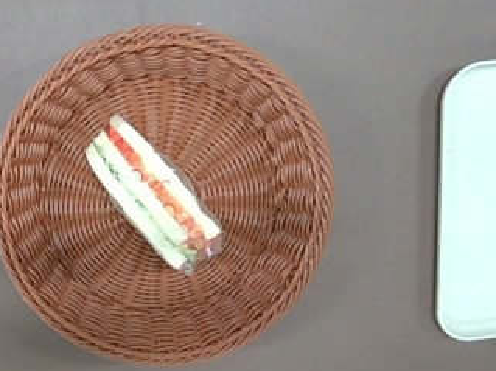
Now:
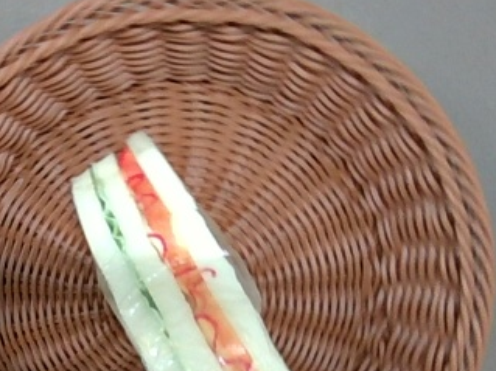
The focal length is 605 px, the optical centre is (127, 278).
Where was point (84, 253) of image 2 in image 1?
[101, 190]
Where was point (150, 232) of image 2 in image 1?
[132, 168]
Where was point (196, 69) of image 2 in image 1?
[138, 70]
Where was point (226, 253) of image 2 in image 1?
[173, 169]
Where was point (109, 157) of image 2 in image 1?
[102, 132]
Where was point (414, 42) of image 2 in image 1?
[263, 20]
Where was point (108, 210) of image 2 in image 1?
[108, 162]
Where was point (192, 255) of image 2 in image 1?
[156, 175]
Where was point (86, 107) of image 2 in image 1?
[82, 107]
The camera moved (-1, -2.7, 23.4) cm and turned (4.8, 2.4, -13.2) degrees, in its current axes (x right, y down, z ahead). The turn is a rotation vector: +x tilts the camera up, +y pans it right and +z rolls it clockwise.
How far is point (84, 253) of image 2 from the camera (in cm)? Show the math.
In image 1: (101, 190)
Lens distortion: small
Corrected for the turn = (101, 190) rotated by (-4.8, -2.4, 13.2) degrees = (91, 234)
Parallax in y = 234 - 253 = -19 px
Pixels from centre = 234 - 278 = -44 px
Depth = (focal length · move down - pixels from centre · move ahead) / parallax = (605 · (-2.7) - (-44) · 23.4) / (-19) = (-1633.5 - (-1029.6)) / (-19) = -603.9 / (-19) = 31.8 cm
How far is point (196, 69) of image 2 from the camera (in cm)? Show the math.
In image 1: (138, 70)
Lens distortion: small
Corrected for the turn = (138, 70) rotated by (-4.8, -2.4, 13.2) degrees = (153, 130)
Parallax in y = 130 - 69 = 61 px
Pixels from centre = 130 - 278 = -148 px
Depth = (focal length · move down - pixels from centre · move ahead) / parallax = (605 · (-2.7) - (-148) · 23.4) / 61 = (-1633.5 - (-3463.2)) / 61 = 1829.7 / 61 = 30.0 cm
